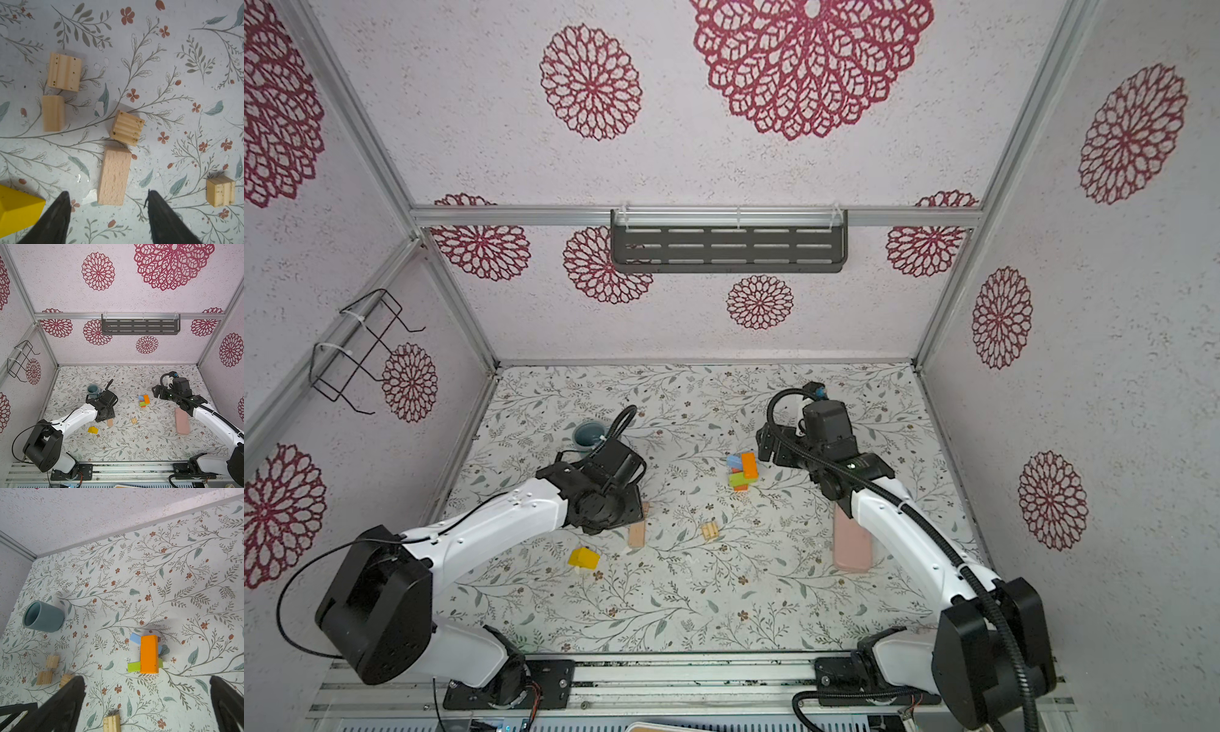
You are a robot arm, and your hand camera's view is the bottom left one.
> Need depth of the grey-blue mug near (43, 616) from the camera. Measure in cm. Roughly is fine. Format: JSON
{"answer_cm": 42}
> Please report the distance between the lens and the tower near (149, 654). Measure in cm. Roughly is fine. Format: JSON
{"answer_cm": 23}
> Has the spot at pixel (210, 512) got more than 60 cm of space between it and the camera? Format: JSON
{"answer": false}
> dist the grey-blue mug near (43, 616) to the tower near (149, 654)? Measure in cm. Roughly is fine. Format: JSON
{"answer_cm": 32}
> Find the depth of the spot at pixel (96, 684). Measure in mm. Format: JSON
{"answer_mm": 334}
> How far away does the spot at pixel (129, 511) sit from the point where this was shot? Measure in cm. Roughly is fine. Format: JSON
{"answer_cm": 44}
